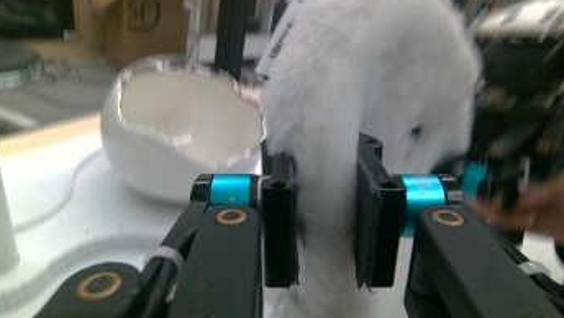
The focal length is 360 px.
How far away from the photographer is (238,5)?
52.95 inches

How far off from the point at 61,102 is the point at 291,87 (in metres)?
2.067

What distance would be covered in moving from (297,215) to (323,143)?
0.021 m

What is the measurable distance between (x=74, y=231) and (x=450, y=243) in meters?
0.266

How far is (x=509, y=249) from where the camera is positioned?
0.066 meters

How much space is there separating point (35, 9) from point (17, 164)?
242.7 cm

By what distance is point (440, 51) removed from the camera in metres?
0.113

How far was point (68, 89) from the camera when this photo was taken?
1983 millimetres

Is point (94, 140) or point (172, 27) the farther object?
point (172, 27)

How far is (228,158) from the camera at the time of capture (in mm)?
353

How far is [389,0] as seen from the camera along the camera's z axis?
92mm

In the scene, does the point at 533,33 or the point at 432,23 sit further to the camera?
the point at 533,33

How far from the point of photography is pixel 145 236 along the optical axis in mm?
267

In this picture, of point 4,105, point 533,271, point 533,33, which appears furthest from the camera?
point 4,105

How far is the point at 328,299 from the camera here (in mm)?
99

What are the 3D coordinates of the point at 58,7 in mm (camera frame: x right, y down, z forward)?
(-1443, -979, 2284)

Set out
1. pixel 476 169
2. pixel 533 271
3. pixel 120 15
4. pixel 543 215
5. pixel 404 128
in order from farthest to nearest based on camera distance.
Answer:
pixel 120 15
pixel 543 215
pixel 476 169
pixel 404 128
pixel 533 271

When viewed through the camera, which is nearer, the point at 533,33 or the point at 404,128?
the point at 404,128

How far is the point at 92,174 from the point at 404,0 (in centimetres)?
31.1

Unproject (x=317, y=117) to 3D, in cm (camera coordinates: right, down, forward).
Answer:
(0.9, -1.1, 9.0)

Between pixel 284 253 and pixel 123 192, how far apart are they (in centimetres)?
26.2

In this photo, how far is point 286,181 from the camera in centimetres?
8.3

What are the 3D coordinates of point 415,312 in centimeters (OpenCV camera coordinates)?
(2.9, 3.4, 7.7)
